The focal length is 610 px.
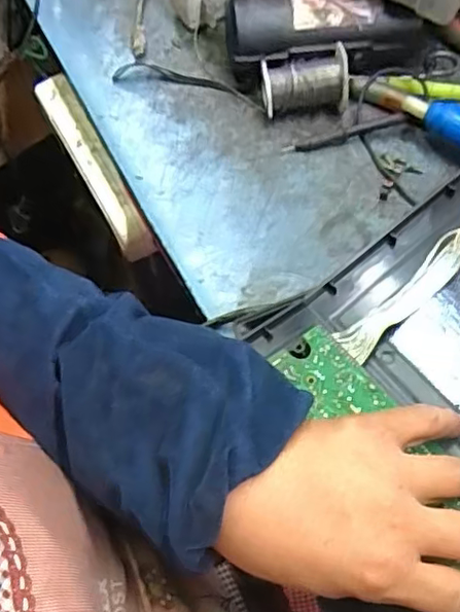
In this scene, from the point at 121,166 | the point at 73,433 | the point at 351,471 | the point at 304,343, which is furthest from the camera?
the point at 121,166

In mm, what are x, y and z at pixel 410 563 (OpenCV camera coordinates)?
(83, 118, 256)

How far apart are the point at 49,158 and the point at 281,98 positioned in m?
0.337

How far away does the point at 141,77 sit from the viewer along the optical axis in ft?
1.869

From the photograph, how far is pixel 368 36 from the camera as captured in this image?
543 mm

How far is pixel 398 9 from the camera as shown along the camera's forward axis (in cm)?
53.9

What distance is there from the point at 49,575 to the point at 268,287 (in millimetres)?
267

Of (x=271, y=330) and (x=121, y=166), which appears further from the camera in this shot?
(x=121, y=166)

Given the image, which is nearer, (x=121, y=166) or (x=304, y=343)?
(x=304, y=343)

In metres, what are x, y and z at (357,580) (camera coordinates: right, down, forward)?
(0.058, 0.125, 0.253)

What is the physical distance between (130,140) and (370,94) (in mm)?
199

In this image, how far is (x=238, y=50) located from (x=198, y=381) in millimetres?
350

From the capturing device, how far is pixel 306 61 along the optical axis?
532 millimetres

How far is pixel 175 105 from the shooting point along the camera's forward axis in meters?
0.554

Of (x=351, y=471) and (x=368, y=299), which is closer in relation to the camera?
(x=351, y=471)

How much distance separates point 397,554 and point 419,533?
1.5 cm

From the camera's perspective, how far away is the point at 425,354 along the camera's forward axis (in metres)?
0.374

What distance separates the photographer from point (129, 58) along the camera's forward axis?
0.578 meters

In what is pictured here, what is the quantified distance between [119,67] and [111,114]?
0.175 ft

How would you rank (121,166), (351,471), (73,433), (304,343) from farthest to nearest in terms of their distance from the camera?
(121,166), (304,343), (73,433), (351,471)

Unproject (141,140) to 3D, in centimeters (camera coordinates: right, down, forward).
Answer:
(-7.0, -12.1, 53.5)

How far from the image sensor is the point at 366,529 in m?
0.260

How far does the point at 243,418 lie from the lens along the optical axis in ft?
0.920
